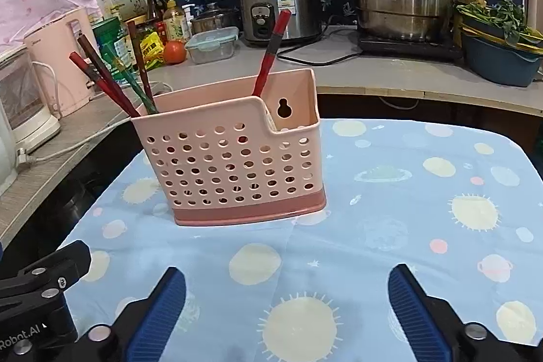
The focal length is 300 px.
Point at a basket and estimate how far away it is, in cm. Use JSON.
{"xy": [221, 165], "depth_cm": 29.6}
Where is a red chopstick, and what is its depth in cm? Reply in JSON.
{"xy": [280, 25], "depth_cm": 21.6}
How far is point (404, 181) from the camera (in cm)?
36.2
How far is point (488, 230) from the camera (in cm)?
28.0
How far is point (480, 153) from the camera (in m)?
0.391
